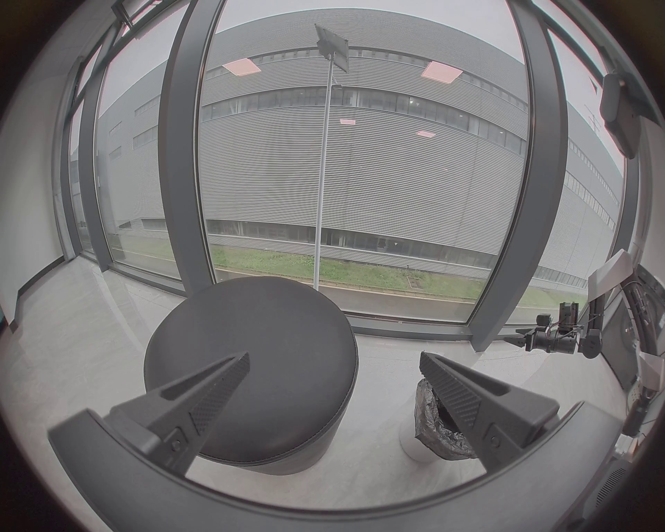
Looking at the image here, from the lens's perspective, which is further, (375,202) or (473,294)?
(473,294)

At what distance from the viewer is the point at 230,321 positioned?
23.0cm

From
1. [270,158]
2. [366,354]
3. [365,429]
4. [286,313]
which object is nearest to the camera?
[286,313]

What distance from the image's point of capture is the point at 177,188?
1.660ft

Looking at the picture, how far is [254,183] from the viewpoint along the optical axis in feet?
1.988

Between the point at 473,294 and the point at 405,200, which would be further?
the point at 473,294

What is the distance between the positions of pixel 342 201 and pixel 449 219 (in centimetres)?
41.5

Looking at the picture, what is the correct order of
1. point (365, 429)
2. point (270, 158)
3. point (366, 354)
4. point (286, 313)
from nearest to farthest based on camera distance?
point (286, 313) < point (365, 429) < point (270, 158) < point (366, 354)

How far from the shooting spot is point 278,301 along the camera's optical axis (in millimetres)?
277

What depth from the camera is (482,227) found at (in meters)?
0.594

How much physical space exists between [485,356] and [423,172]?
0.891 metres

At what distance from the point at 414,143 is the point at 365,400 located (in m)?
0.886

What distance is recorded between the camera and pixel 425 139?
1.596 feet

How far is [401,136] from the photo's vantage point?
1.624 ft

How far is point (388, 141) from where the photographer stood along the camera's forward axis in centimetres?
50.7

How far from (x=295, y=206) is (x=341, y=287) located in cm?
38.9

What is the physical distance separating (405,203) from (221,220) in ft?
2.439

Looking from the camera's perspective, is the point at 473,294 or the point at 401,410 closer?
the point at 401,410

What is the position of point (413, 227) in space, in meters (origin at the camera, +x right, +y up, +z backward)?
(0.301, 0.148, -0.634)

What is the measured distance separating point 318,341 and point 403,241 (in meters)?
0.563

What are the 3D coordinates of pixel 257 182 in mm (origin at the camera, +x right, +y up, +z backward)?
(-285, 316, -603)

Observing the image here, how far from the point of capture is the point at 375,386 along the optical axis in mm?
571

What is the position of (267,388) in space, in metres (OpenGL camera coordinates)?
(-0.069, -0.128, -0.160)
